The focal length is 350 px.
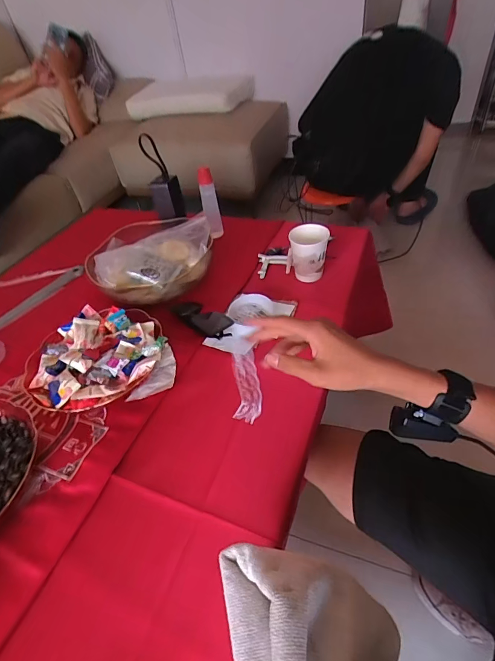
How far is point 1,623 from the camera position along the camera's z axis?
0.336 metres

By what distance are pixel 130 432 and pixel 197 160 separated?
1.073 m

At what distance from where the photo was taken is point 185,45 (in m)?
1.584

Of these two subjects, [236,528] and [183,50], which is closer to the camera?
[236,528]

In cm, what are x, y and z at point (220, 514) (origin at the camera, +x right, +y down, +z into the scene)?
(-3.0, 20.3, 38.9)

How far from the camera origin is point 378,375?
0.373 metres

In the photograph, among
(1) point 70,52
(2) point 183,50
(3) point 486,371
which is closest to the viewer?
(3) point 486,371

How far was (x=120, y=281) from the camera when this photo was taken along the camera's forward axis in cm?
60.6

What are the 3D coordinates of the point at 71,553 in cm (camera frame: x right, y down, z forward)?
(-18.7, 23.7, 37.5)

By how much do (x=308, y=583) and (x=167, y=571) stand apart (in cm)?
15.8

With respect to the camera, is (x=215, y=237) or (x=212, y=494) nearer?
(x=212, y=494)

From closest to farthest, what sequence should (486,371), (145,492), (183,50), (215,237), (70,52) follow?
(145,492) < (215,237) < (486,371) < (70,52) < (183,50)

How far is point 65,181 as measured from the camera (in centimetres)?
131.5

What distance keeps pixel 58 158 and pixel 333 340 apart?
1.455 metres

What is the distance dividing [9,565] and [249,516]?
0.257 meters

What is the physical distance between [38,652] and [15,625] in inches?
1.40

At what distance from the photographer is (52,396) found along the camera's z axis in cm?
47.0

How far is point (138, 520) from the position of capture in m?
0.394

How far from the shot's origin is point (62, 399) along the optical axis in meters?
0.463

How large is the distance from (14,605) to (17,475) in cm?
12.8

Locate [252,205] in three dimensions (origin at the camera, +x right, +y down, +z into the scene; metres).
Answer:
(0.021, -0.522, 1.473)

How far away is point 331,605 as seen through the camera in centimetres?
29.7

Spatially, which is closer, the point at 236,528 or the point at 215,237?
the point at 236,528
